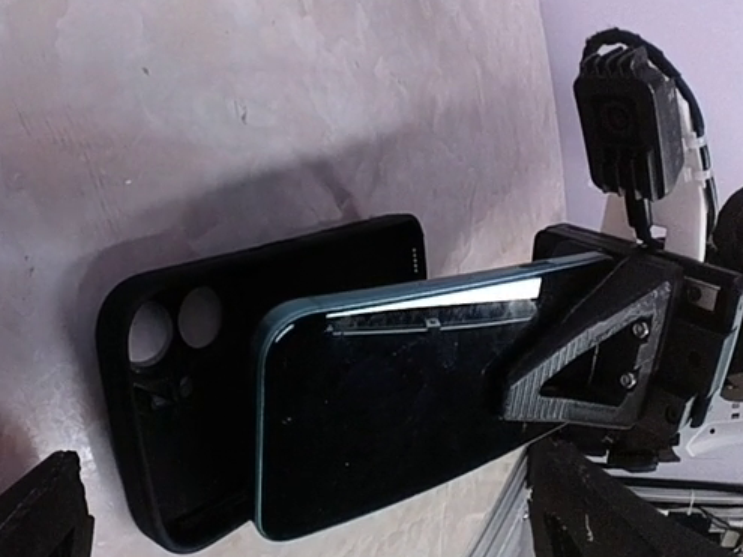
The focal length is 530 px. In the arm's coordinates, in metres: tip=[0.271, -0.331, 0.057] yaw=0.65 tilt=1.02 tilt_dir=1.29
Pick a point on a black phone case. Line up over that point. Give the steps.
Black phone case: at (182, 410)
Where the gripper would land: (161, 435)
Error right in the image ≈ 0.008 m
Error up in the image ≈ 0.005 m
Image right, in the arm's axes = (cos(yaw), sin(yaw)) = (cos(0.65), sin(0.65)) = (0.796, 0.605)
Image up, in the arm's axes = (-sin(yaw), cos(yaw)) = (-0.605, 0.796)
Move = error right * image right + error up * image up = 0.008 * (0.796, 0.605) + 0.005 * (-0.605, 0.796) = (0.003, 0.009) m
New position = tip + move = (0.271, -0.331) + (0.003, 0.009) = (0.274, -0.322) m
Distance to move = sqrt(0.003^2 + 0.009^2) = 0.009 m
Lined up before moving (within 0.02 m)? 0.009 < 0.02, so yes
